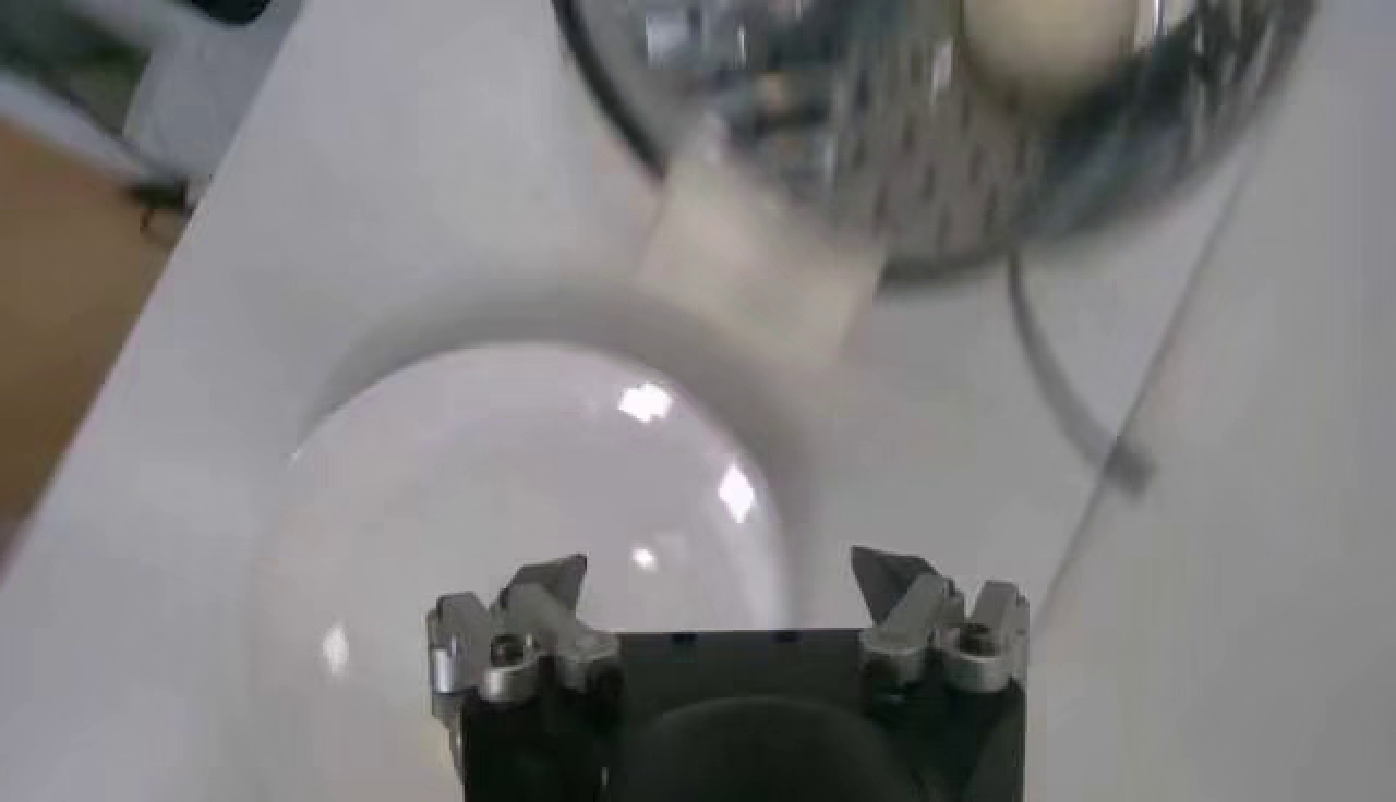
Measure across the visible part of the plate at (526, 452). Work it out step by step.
Physical size ≈ 30.4 cm
Edge pixels: (250, 676), (722, 430)
Apparent size = sqrt((722 - 250)^2 + (676 - 430)^2) = 532 px
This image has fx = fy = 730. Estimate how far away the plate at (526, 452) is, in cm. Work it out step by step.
Depth = focal length * physical size / apparent size = 730 * 30.4 / 532 = 41.7 cm
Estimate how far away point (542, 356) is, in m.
0.415
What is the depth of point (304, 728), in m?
0.414
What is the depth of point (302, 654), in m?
0.410
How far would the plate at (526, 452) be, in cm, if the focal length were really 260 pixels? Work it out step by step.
Depth = focal length * physical size / apparent size = 260 * 30.4 / 532 = 14.9 cm
